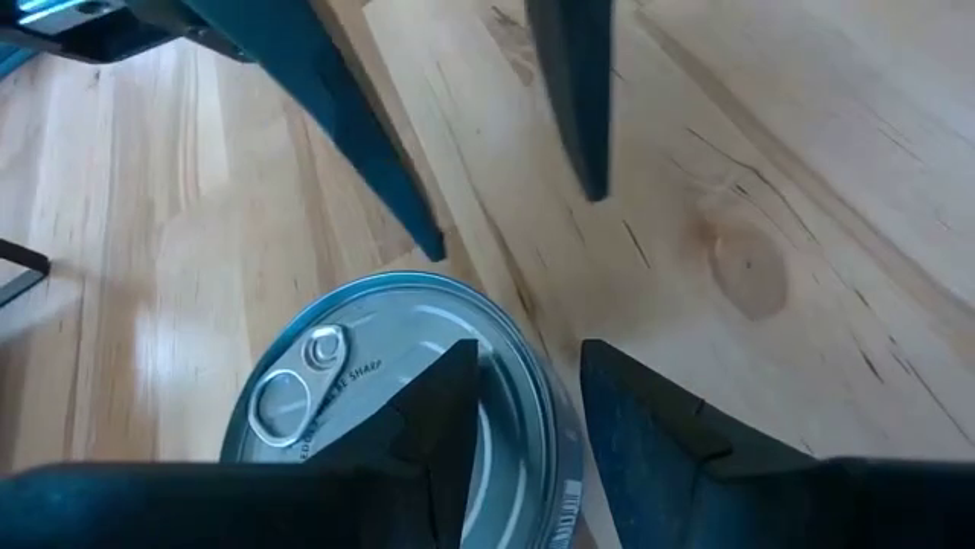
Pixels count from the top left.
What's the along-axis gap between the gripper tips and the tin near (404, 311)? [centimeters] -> In the gripper's forward direction, the gap from the tips to the tin near (404, 311) measures 1.6 centimeters.
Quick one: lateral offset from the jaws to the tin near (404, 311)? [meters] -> Measured sideways from the fingers, the position of the tin near (404, 311) is 0.031 meters to the left.
